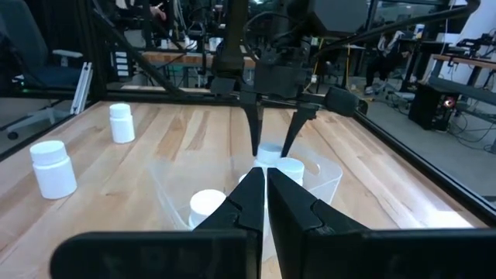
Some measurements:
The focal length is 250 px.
Would a stick that only spans the distance from the camera to the white cap @ x=49, y=153 be long enough to touch the bottle @ x=121, y=117 from the camera? Answer in JSON.
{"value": "no"}
Is the white cap @ x=49, y=153 closer to the right or left edge of the photo? Answer in JSON.
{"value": "left"}
